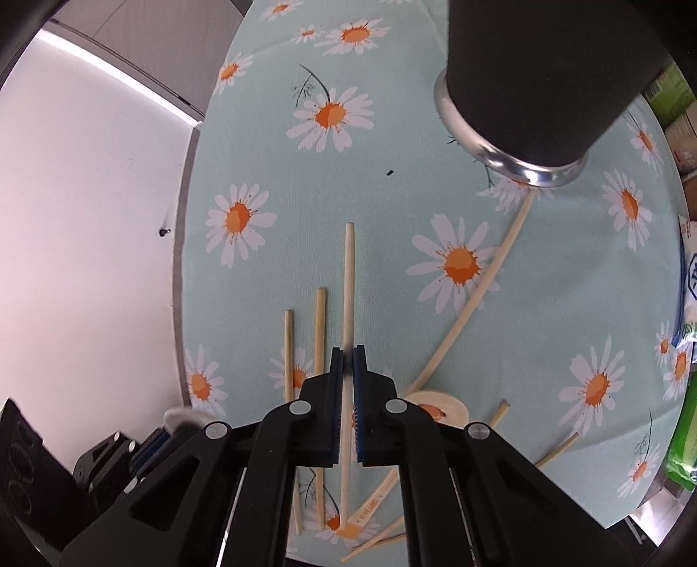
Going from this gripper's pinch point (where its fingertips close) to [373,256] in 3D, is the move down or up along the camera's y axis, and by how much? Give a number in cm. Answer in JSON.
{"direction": "up", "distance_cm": 5.4}

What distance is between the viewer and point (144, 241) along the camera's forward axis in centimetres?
99.4

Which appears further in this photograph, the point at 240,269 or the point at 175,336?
the point at 175,336

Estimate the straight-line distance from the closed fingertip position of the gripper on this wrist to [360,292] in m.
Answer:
0.04

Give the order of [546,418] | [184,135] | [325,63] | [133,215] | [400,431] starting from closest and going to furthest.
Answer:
[400,431]
[546,418]
[325,63]
[133,215]
[184,135]

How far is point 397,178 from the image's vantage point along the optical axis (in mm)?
141

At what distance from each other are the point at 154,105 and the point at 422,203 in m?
1.61

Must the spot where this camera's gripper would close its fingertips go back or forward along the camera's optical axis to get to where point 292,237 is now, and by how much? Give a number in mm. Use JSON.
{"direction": "forward", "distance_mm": 27}

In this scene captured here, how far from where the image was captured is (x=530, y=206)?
0.12 metres

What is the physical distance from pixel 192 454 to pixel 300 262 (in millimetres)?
119

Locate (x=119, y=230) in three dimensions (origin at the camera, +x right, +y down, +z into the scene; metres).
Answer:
(-1.005, -0.265, 0.848)

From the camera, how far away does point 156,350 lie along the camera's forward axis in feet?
3.38

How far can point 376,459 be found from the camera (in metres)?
0.06

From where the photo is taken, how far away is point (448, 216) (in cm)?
13.1

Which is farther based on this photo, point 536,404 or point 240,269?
point 240,269

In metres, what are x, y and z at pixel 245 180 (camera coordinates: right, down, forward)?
(-0.073, -0.080, 0.176)

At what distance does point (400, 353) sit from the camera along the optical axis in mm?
134

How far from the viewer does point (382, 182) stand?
0.472 ft

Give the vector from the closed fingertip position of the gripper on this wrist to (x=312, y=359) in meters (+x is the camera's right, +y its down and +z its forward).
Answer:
(-0.020, 0.003, 0.019)

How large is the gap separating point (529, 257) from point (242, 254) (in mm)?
170

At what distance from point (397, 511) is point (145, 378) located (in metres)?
1.30

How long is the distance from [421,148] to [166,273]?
1.37m

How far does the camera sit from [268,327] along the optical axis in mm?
156

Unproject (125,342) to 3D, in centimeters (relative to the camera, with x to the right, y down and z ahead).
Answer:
(-97.0, 23.0, 86.5)

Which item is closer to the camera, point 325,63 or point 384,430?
point 384,430

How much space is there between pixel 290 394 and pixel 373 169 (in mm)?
142

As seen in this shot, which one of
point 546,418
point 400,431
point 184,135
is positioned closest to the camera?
point 400,431
